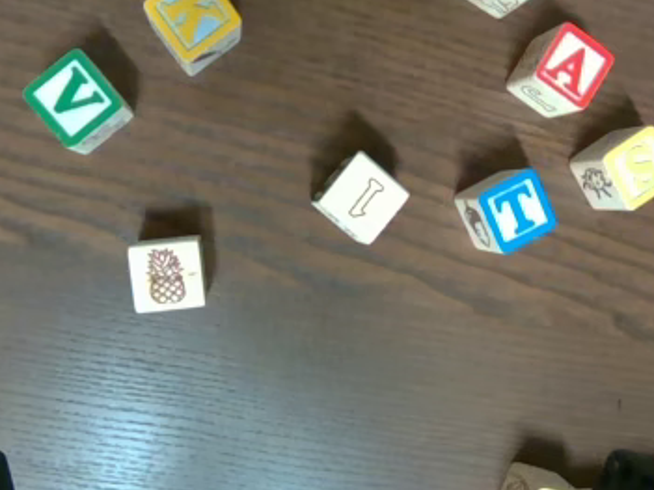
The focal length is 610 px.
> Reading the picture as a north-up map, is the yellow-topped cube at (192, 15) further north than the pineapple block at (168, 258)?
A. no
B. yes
B
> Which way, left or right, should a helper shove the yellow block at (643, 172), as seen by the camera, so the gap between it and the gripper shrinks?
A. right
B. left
B
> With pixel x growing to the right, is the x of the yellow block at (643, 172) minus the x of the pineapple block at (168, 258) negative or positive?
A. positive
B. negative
A
